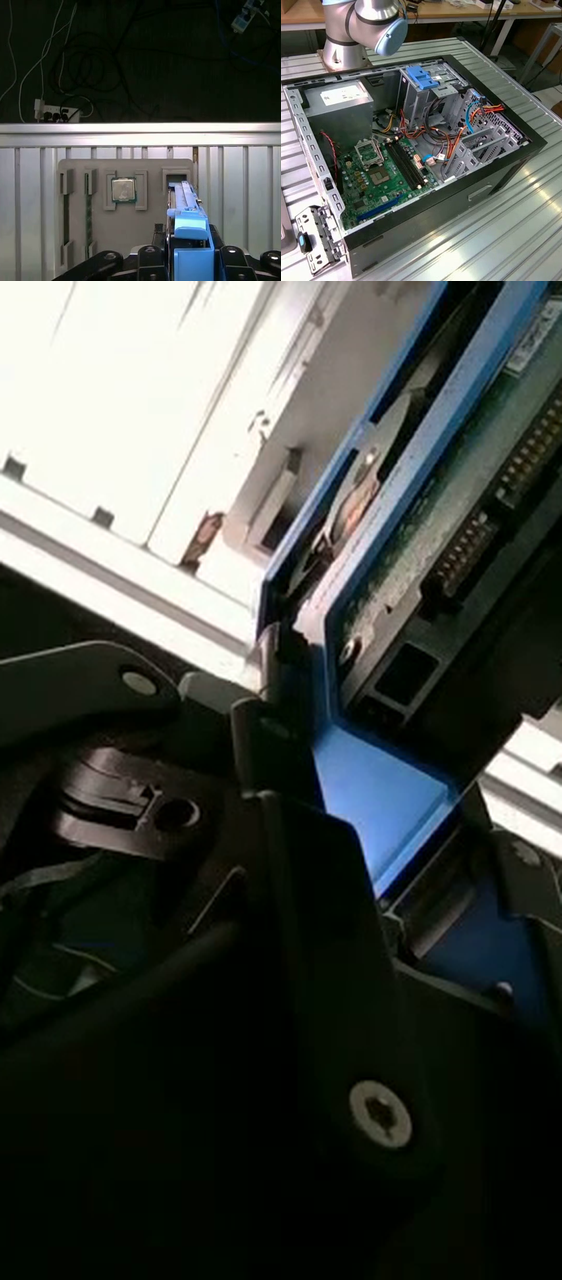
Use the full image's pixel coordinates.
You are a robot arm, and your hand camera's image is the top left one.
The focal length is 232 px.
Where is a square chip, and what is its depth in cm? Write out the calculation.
Position in the image: (125, 190)
Opposite edges: (123, 178), (124, 202)
Size in the image = √((124 - 123)² + (202 - 178)²) = 24 px
Actual size ≈ 3.7 cm
Depth = focal length × actual size / size in the image = 232 × 3.7 / 24 = 35.8 cm
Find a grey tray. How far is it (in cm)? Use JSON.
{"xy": [155, 205], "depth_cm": 35.4}
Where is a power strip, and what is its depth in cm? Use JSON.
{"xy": [56, 111], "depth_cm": 116.4}
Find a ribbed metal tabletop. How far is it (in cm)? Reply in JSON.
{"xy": [278, 194], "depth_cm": 37.0}
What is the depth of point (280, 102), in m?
1.222
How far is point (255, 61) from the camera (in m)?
1.212
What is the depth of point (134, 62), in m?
1.192
